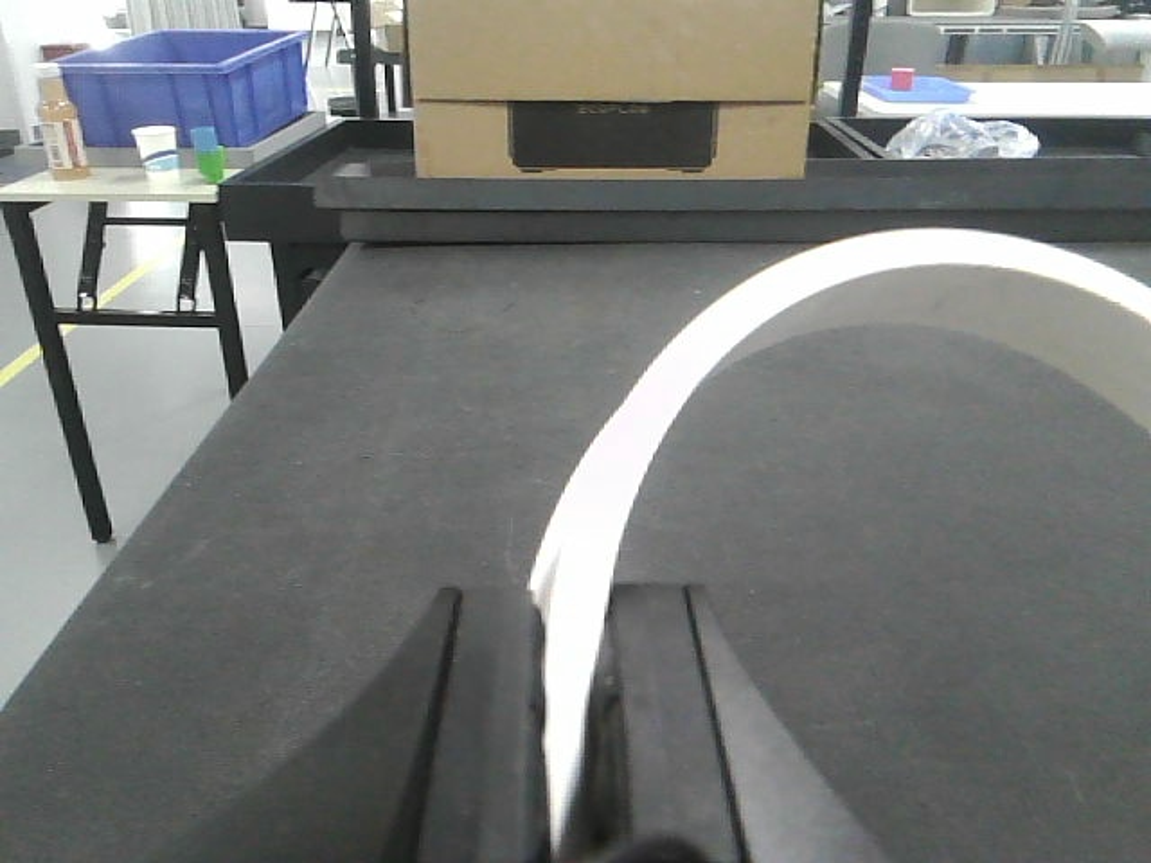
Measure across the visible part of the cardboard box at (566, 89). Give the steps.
Real size ≈ 44.4 cm
Edge pixels: (414, 89), (813, 89)
Apparent size = 813 - 414 = 399 px
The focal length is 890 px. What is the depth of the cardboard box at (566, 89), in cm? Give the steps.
Depth = focal length * real size / apparent size = 890 * 44.4 / 399 = 99.0 cm
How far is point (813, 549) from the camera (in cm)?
52.7
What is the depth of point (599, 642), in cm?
9.0
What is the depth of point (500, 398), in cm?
71.3
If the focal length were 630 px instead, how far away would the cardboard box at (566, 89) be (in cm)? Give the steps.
Depth = focal length * real size / apparent size = 630 * 44.4 / 399 = 70.1 cm
